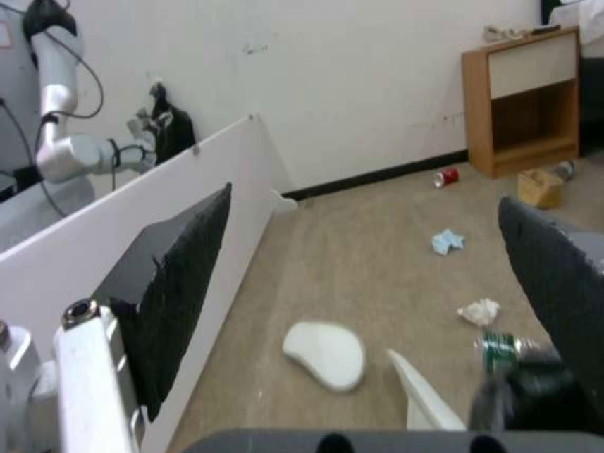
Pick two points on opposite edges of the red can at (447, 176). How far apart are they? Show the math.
True span ~ 12.1 cm
Endpoints: (433, 182), (458, 172)
Apparent span = sqrt((458 - 433)**2 + (182 - 172)**2) = 27 px
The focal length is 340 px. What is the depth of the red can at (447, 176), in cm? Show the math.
Depth = focal length * true span / apparent span = 340 * 12.1 / 27 = 152.4 cm
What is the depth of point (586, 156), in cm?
151.9
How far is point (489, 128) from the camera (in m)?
1.522
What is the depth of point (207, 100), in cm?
181.7
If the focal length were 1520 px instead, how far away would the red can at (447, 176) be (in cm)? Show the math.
Depth = focal length * true span / apparent span = 1520 * 12.1 / 27 = 681.2 cm
